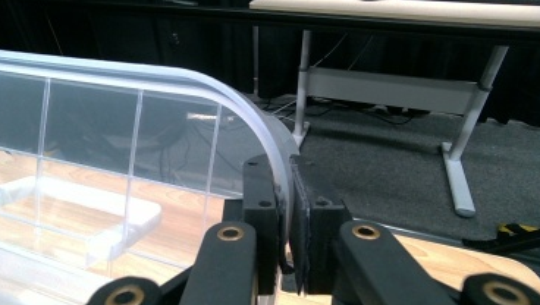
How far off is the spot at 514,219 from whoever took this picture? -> 1.32 meters
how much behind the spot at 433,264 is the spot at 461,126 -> 1.16 meters
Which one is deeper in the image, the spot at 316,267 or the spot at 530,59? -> the spot at 530,59
